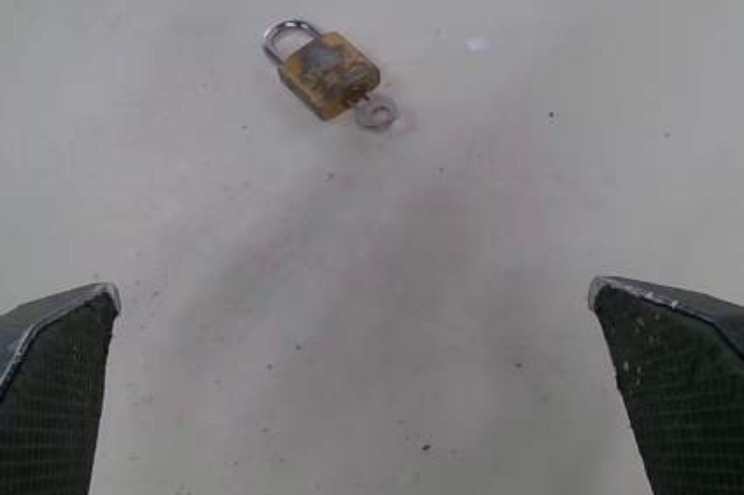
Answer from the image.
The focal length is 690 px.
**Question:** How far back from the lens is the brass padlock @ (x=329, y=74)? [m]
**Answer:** 0.195

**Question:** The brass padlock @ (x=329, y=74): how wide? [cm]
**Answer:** 2.2

